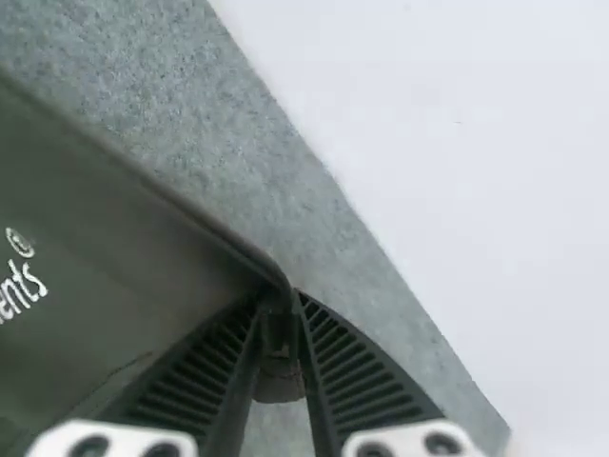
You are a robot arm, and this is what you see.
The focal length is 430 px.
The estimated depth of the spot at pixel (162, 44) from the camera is 28.4 cm.
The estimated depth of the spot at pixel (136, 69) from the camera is 27.1 cm.
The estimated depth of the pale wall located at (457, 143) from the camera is 30.4 cm.
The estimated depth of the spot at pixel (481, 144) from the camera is 29.6 cm.
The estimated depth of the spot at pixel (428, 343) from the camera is 45.1 cm.
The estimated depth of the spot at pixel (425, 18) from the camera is 26.2 cm.
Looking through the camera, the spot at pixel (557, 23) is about 23.2 cm away.
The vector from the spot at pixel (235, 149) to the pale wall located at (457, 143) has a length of 15.9 cm.
